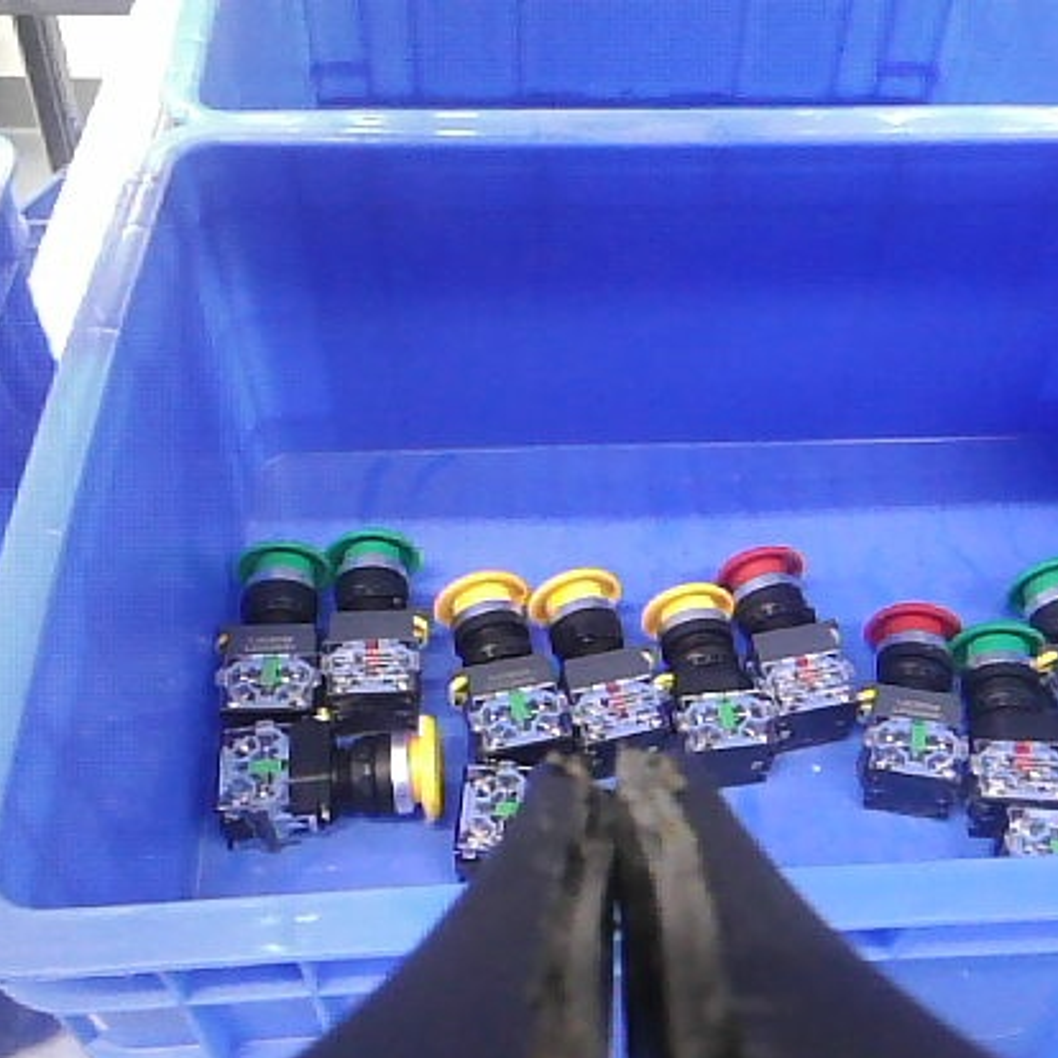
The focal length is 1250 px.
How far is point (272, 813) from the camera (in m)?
0.42
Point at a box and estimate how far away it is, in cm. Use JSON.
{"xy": [246, 52], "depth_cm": 58.3}
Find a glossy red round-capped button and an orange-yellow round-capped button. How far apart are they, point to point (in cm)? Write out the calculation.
Glossy red round-capped button: at (911, 614), depth ≈ 48.9 cm
Orange-yellow round-capped button: at (589, 581), depth ≈ 49.2 cm
Gap in the image plane ≈ 12.6 cm
Depth gap = 49.2 − 48.9 = 0.3 cm
Distance = √(gap in the image plane² + depth gap²) = √(12.6² + 0.3²) = 12.6 cm
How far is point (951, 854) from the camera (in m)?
0.45
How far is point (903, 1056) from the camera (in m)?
0.07
